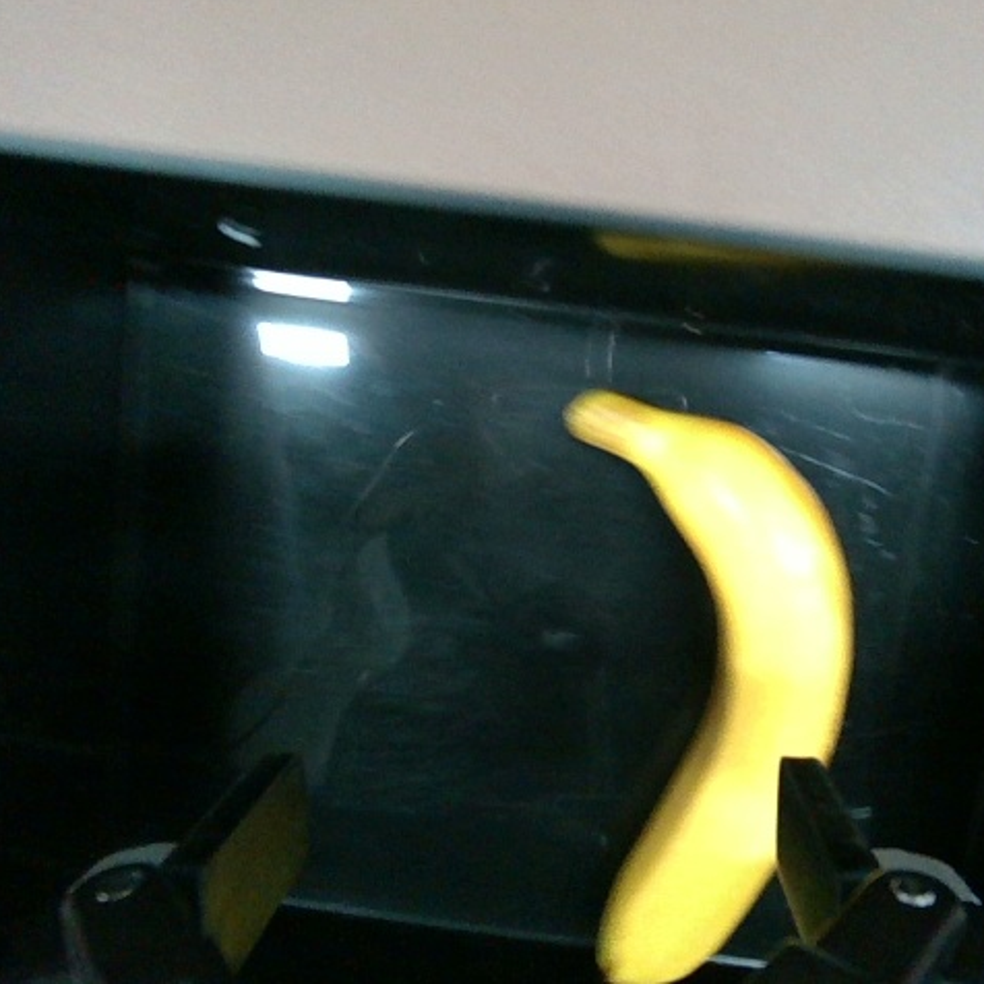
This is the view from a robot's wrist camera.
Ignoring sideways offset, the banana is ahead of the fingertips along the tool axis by 65mm.
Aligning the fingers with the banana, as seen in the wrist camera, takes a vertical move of 50mm up.
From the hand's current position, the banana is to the right.
